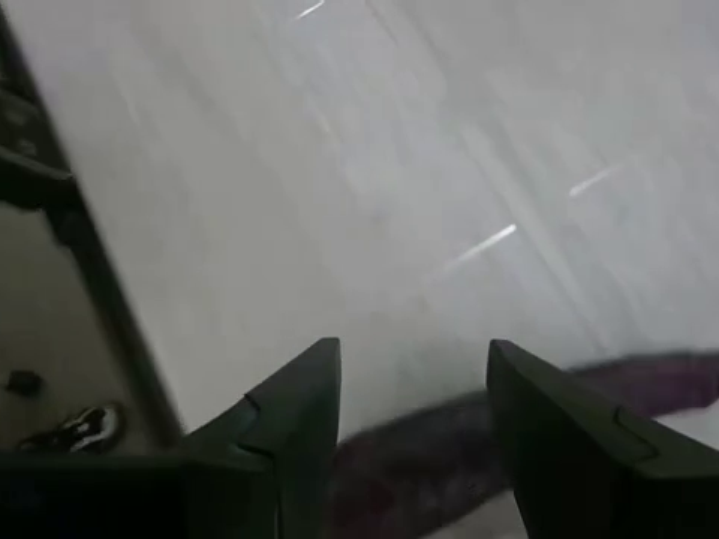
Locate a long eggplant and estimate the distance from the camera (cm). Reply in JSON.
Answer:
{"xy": [662, 384], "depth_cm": 15.8}

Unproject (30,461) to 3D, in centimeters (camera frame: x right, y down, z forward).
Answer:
(-2.4, 1.4, 3.5)

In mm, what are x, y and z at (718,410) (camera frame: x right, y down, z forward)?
(134, 53, 177)

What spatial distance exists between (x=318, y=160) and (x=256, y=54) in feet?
0.218

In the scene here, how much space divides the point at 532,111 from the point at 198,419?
7.75 inches

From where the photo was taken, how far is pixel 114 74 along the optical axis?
0.252 metres

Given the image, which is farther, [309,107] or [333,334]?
[309,107]

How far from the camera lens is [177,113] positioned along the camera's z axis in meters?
0.241

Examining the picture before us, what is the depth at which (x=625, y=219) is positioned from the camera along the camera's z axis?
0.196 m

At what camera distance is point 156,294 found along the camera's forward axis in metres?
0.223

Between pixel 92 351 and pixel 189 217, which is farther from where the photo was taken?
pixel 92 351

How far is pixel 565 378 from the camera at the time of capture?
0.084 m

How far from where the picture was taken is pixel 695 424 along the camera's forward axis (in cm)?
17.7

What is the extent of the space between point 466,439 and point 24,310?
125.6cm

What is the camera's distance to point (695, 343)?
0.598 ft

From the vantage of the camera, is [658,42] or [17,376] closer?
[658,42]

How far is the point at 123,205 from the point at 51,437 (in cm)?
104.6

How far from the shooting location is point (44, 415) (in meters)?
1.069
